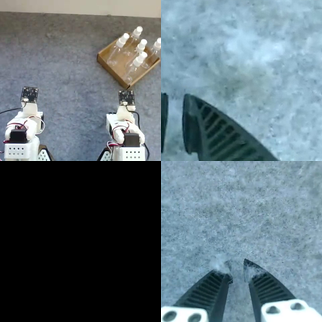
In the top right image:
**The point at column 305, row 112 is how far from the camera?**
About 14.0 centimetres.

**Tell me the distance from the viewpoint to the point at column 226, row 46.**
It's 13.7 centimetres away.

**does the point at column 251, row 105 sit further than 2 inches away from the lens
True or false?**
true

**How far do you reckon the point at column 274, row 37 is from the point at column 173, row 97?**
4.6 centimetres

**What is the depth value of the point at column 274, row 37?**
The point at column 274, row 37 sits about 13.9 centimetres away.

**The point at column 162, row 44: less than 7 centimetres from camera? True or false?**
false

